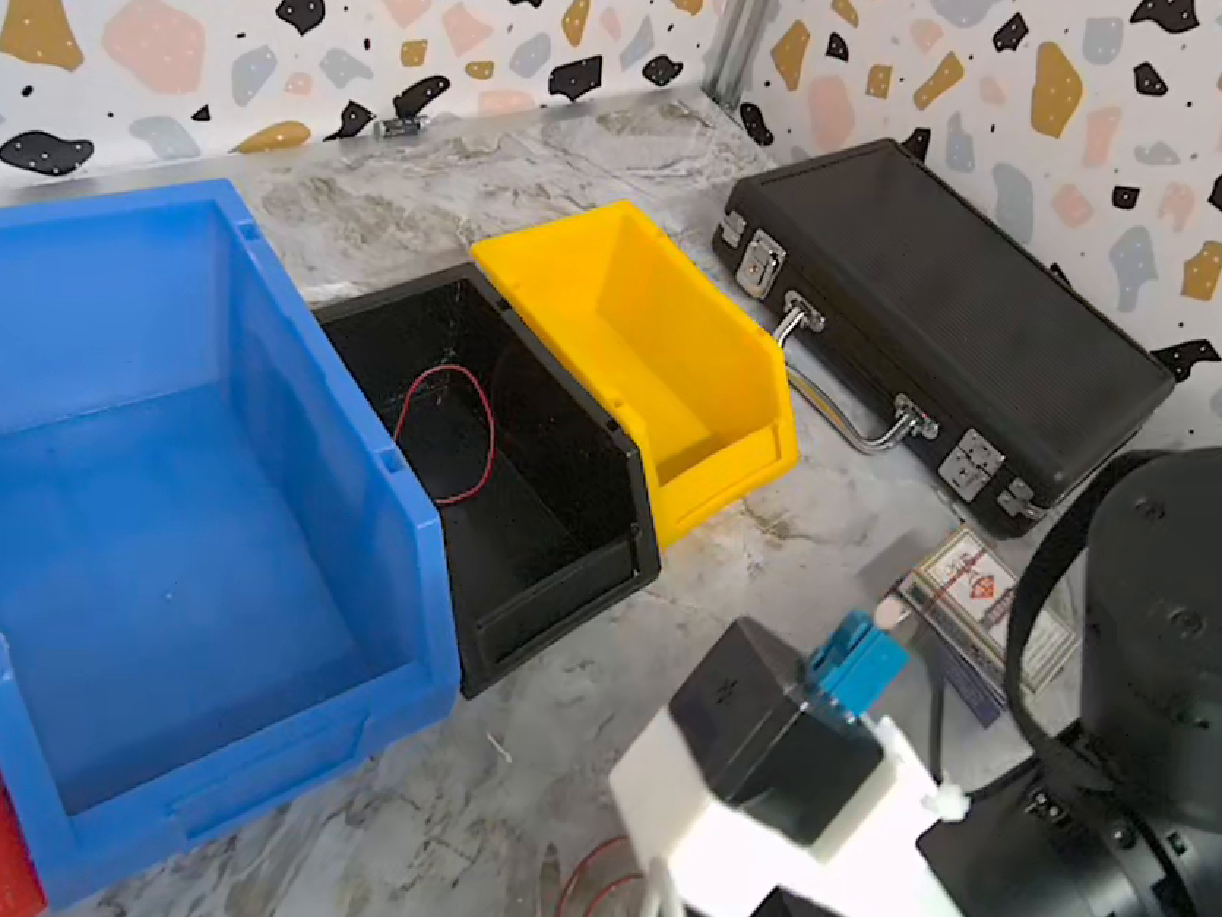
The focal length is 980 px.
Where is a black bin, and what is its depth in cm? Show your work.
Location: (589, 560)
Edge pixels: (434, 273), (571, 627)
Apparent size = sqrt((571 - 434)^2 + (627 - 273)^2) = 380 px
Physical size: about 18.5 cm
Depth = focal length * physical size / apparent size = 980 * 18.5 / 380 = 47.7 cm
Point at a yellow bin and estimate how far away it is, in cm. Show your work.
Location: (638, 323)
Edge pixels: (569, 216), (751, 490)
Apparent size = sqrt((751 - 569)^2 + (490 - 216)^2) = 329 px
Physical size: about 18.7 cm
Depth = focal length * physical size / apparent size = 980 * 18.7 / 329 = 55.7 cm
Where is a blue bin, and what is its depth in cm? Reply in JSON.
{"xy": [170, 506], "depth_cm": 46.1}
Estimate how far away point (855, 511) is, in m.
0.610
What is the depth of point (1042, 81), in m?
0.730
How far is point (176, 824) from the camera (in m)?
0.338
